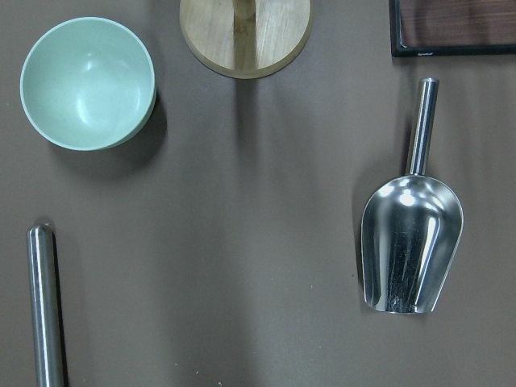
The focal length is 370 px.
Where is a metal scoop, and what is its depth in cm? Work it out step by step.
Location: (413, 218)
Opposite edges: (382, 186), (462, 213)
Apparent size = sqrt((462 - 382)^2 + (213 - 186)^2) = 84 px
True size ≈ 7.9 cm
Distance from the camera = focal length * true size / apparent size = 370 * 7.9 / 84 = 34.8 cm
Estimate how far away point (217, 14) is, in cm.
41.1
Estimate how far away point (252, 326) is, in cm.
39.8
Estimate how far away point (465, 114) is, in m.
0.405
